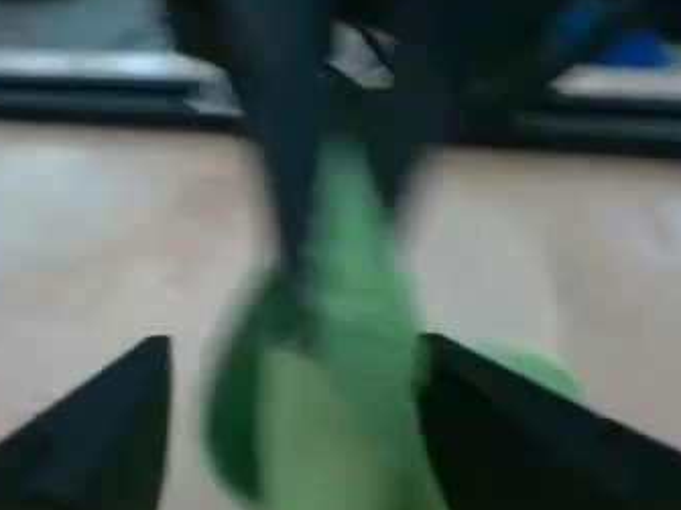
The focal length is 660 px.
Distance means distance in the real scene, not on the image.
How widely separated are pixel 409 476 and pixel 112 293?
281 millimetres

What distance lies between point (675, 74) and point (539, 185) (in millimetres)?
236

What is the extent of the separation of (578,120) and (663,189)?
7.9 cm

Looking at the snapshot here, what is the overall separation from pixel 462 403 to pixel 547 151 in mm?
436

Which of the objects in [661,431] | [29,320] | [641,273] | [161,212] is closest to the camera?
[661,431]

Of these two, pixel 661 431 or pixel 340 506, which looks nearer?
pixel 340 506

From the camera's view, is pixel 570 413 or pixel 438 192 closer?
pixel 570 413

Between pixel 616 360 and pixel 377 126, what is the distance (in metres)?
0.248

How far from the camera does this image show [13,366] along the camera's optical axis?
306 millimetres

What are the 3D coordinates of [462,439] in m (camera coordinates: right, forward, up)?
(0.016, 0.092, -0.025)

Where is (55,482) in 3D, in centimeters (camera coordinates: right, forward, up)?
(-2.6, 5.7, -2.1)

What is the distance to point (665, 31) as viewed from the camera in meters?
0.152

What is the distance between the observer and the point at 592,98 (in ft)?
1.738

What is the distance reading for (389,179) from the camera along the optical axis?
0.121m

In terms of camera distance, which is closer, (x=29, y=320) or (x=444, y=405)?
(x=444, y=405)

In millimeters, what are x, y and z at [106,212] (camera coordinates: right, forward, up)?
(-158, 425, 29)

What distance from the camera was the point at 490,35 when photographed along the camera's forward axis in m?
0.124

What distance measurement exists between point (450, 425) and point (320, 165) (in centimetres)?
4.3

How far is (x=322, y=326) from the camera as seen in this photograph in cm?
10.5

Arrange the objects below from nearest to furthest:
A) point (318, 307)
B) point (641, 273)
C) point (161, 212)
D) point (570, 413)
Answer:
1. point (570, 413)
2. point (318, 307)
3. point (641, 273)
4. point (161, 212)

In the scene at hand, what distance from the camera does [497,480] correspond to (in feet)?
0.274

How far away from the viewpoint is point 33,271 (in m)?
0.370

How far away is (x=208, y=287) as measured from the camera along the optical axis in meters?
0.363
